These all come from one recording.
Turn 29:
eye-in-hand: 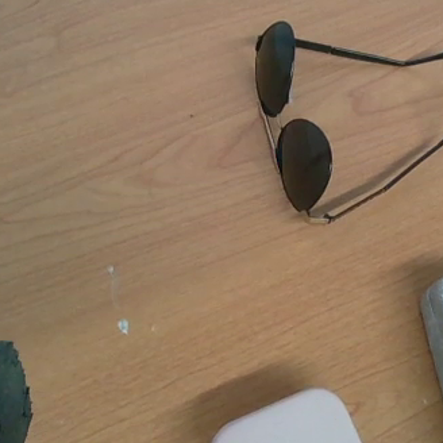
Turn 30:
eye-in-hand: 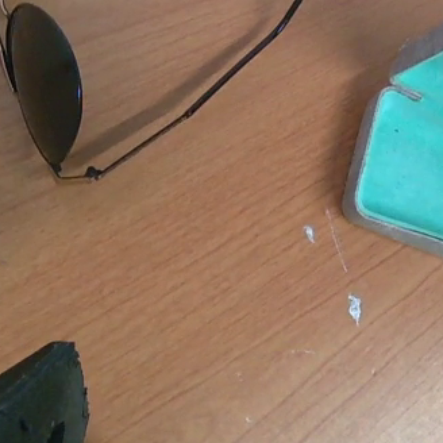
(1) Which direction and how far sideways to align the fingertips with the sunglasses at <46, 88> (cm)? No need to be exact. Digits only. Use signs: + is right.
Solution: -8
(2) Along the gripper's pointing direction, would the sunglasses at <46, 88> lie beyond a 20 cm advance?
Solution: no
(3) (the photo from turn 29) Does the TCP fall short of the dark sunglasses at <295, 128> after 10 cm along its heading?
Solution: yes
